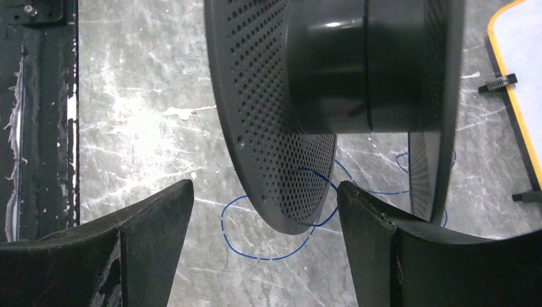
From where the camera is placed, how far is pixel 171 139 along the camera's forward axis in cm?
34.4

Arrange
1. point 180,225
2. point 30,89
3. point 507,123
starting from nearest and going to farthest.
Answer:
point 180,225 < point 30,89 < point 507,123

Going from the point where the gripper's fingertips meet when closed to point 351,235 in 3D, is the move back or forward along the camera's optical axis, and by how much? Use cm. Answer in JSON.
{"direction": "back", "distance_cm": 2.6}

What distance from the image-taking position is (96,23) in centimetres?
37.2

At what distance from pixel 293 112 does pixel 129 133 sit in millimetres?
278

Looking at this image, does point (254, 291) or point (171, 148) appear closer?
point (254, 291)

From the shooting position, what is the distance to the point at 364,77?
0.399ft

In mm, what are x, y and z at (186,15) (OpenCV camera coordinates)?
(-124, -189, 382)

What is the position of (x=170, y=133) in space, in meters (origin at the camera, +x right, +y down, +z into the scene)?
(-0.131, -0.023, 0.346)

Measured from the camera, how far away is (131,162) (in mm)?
335

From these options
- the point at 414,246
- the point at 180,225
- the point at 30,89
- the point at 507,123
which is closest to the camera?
the point at 414,246

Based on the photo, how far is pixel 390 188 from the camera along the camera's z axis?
34.9cm

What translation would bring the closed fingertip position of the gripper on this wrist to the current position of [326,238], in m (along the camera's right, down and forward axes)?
(0.066, 0.085, 0.182)

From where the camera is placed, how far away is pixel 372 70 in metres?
0.119

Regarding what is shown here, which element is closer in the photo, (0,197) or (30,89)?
(0,197)

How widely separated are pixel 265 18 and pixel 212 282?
0.961ft

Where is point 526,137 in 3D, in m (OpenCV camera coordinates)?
(0.319, -0.018, 0.350)

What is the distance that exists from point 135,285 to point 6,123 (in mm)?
378

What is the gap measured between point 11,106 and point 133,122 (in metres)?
0.146

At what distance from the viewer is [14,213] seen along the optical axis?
12.26 inches

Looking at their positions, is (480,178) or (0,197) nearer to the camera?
(0,197)

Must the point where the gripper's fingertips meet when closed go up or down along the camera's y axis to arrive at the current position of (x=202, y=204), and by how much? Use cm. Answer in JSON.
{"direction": "down", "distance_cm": 4.3}

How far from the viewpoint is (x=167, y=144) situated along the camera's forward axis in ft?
1.124

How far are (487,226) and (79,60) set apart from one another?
0.567m

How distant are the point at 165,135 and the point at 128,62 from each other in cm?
11.3

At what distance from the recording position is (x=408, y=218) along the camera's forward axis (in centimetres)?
9.1

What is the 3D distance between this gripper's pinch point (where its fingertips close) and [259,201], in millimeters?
35
